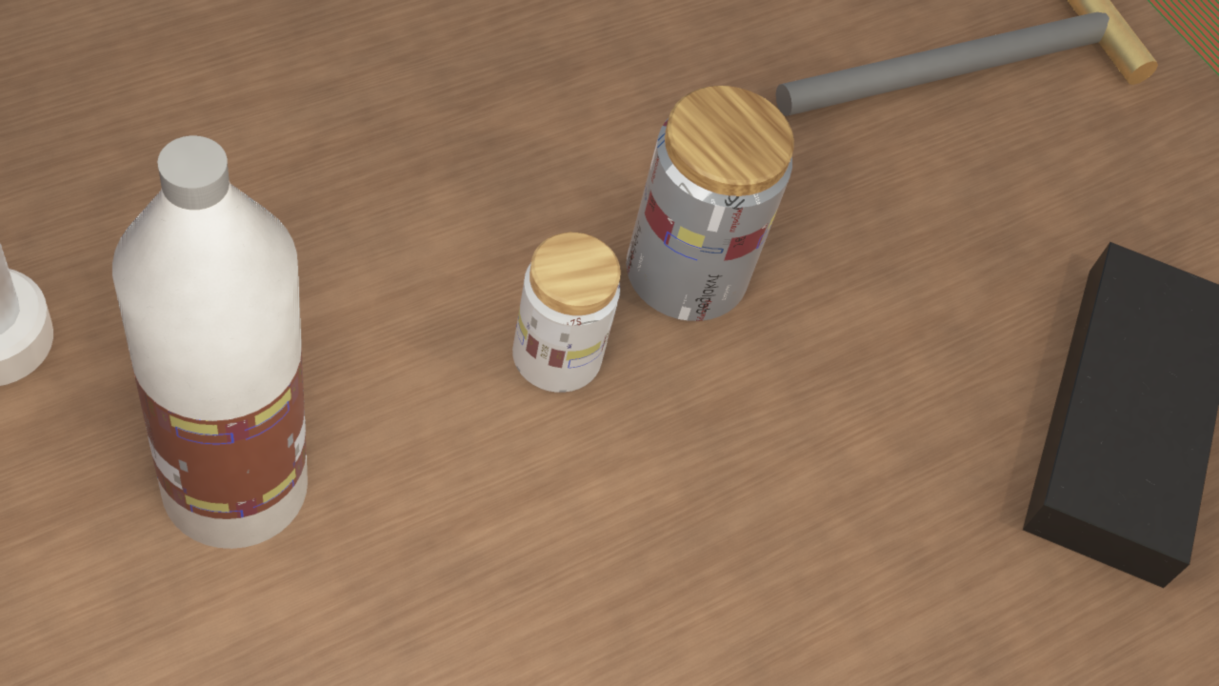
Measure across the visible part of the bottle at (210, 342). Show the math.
Actual size ~ 8.5 cm
Opposite edges: (132, 360), (299, 323)
Apparent size = sqrt((299 - 132)**2 + (360 - 323)**2) = 171 px
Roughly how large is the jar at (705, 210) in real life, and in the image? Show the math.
Actual size ~ 16.5 cm
Opposite edges: (670, 315), (746, 89)
Apparent size = sqrt((746 - 670)**2 + (315 - 89)**2) = 238 px
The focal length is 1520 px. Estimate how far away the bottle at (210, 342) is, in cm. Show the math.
Depth = focal length * actual size / apparent size = 1520 * 8.5 / 171 = 75.6 cm
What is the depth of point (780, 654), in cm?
92.9
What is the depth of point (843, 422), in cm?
102.6
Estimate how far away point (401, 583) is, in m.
0.92
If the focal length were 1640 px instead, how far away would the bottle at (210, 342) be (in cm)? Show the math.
Depth = focal length * actual size / apparent size = 1640 * 8.5 / 171 = 81.5 cm
